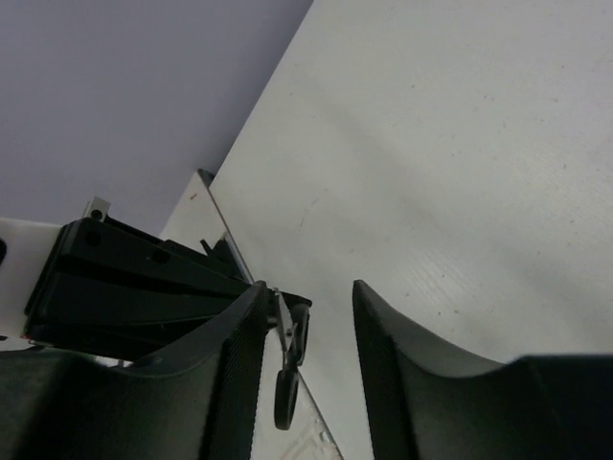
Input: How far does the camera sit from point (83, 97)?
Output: The camera is 56.5 centimeters from point (83, 97).
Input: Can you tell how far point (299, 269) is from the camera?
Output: 47.4 centimeters or so.
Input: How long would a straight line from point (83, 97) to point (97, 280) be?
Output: It's about 51.1 centimeters.
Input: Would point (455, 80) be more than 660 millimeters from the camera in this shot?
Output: no
